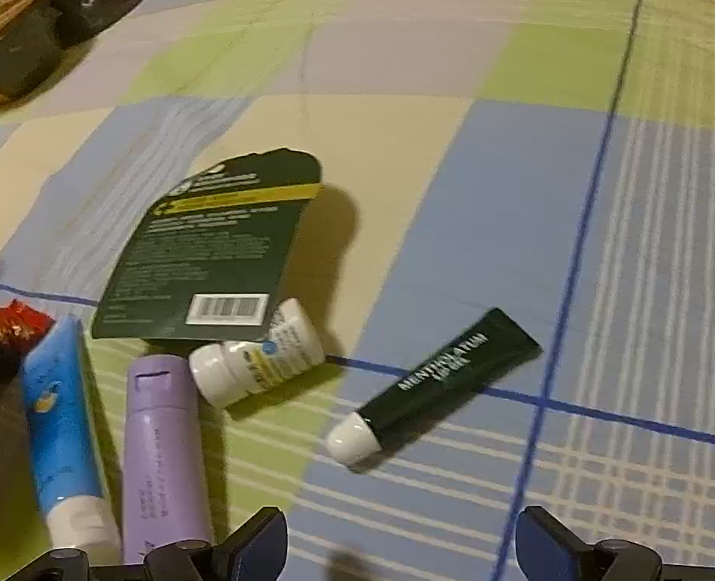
[INFO] the dark green tube at pixel <444, 377> depth beyond the spot at pixel <512, 548>: 1.4 inches.
[INFO] the small white bottle at pixel <256, 358> → the blue tube at pixel <57, 416> length: 3.9 inches.
[INFO] the blue tube at pixel <57, 416> vs the purple tube at pixel <164, 455> farther: The blue tube.
